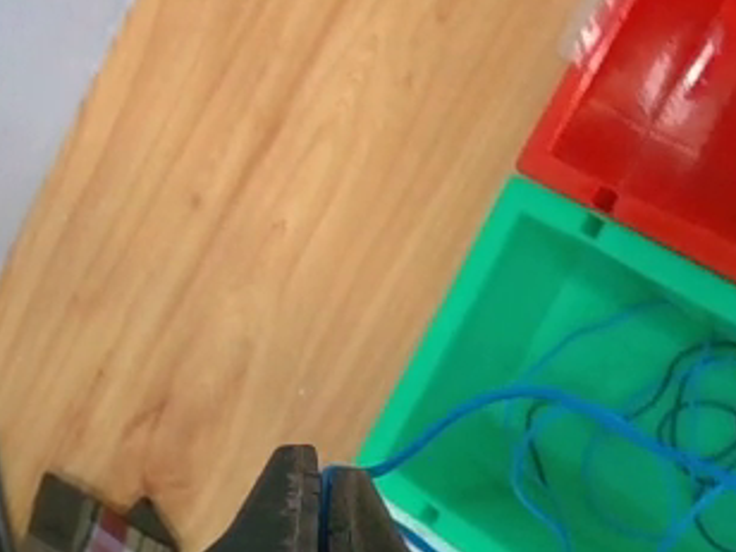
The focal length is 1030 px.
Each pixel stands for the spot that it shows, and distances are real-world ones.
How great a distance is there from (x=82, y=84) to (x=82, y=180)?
5.1 cm

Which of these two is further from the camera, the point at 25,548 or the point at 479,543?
the point at 25,548

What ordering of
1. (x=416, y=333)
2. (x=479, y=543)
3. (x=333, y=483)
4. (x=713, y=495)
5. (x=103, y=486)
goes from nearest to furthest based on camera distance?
(x=333, y=483) < (x=479, y=543) < (x=713, y=495) < (x=416, y=333) < (x=103, y=486)

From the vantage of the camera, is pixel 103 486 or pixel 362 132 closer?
pixel 362 132

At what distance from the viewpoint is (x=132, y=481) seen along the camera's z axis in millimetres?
515

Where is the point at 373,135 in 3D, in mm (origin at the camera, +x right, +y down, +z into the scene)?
(2, -63, 474)

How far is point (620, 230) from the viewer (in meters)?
0.338

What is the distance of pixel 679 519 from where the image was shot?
389 mm

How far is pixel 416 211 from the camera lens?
0.460m

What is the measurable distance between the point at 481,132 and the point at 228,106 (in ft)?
0.444

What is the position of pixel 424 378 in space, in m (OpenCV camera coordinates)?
(0.019, 0.036, 0.361)

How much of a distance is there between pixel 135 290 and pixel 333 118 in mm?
137

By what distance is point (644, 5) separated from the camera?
0.352 m

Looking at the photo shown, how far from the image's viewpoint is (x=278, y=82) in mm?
502

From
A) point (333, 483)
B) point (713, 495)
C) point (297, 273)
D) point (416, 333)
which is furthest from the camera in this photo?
point (297, 273)

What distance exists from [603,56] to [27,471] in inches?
14.75

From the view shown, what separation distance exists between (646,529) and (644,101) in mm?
162

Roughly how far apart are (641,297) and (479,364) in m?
0.071

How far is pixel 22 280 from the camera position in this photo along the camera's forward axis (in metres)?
0.564

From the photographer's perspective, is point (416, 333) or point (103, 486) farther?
point (103, 486)

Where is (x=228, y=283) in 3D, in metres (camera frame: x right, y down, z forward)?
(-0.068, 0.004, 0.501)

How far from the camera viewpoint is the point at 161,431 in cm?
51.0

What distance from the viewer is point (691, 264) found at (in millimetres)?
328
